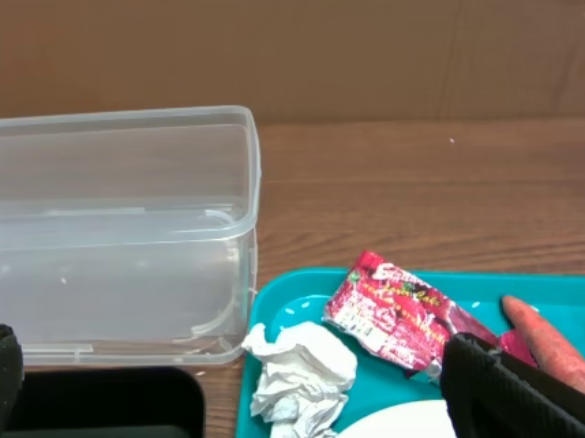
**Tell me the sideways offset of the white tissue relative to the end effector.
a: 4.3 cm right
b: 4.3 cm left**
a

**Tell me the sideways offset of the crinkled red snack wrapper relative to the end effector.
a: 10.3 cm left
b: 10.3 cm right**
b

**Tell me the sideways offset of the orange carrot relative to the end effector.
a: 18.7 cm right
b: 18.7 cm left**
a

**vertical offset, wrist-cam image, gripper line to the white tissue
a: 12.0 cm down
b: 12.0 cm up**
a

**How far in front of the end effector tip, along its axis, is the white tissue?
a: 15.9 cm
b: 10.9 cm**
b

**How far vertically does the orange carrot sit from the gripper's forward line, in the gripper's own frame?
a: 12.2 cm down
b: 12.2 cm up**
a

